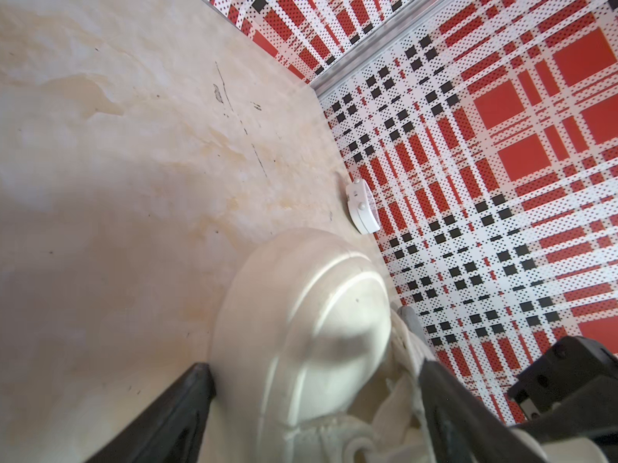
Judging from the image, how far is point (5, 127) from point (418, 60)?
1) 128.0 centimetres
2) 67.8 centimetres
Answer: 2) 67.8 centimetres
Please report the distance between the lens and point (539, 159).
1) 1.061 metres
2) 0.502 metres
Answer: 2) 0.502 metres
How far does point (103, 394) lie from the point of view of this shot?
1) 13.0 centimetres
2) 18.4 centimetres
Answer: 1) 13.0 centimetres
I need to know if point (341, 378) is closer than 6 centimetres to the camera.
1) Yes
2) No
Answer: 2) No
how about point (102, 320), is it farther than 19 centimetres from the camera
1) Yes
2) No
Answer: 2) No
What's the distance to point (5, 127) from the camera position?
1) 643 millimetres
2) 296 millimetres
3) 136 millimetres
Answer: 3) 136 millimetres
